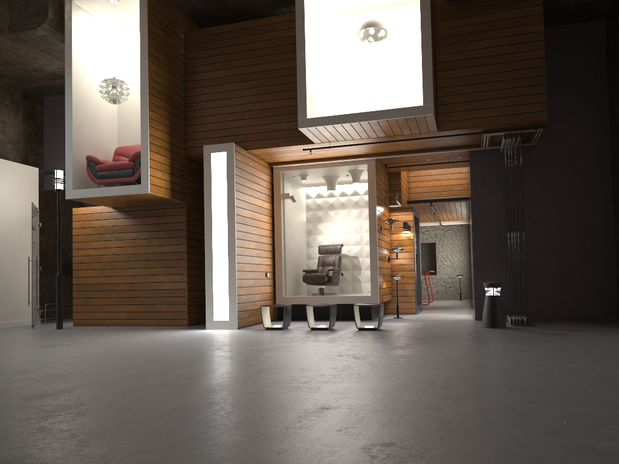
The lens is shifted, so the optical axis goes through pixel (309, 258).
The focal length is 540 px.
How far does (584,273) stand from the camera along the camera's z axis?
900 centimetres

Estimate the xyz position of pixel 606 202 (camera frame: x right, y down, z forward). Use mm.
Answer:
(4963, -947, 8944)

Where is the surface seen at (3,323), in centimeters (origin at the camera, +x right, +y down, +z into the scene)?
(-575, 122, 1005)

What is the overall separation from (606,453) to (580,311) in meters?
7.46

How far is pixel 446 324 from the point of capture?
29.1 feet

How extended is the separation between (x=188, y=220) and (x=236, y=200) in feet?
4.28

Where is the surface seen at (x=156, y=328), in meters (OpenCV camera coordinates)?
(-2.62, 1.20, 9.18)

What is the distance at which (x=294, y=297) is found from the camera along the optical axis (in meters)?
10.3

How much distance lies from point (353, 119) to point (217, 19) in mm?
4139

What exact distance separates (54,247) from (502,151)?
32.4 ft

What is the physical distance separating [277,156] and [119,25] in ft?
12.6

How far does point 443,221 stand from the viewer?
16.6m

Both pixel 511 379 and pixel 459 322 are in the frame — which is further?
pixel 459 322

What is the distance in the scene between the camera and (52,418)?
313 centimetres

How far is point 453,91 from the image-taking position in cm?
835

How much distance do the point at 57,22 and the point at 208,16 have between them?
261 cm

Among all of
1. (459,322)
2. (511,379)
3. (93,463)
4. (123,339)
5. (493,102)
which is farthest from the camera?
(459,322)

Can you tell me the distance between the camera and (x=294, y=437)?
263cm

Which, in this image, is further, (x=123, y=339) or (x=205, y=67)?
(x=205, y=67)

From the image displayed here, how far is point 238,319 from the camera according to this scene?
8.84 metres

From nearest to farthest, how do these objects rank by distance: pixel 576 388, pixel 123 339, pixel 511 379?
pixel 576 388
pixel 511 379
pixel 123 339

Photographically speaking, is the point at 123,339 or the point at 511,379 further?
the point at 123,339

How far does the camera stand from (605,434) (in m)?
2.57
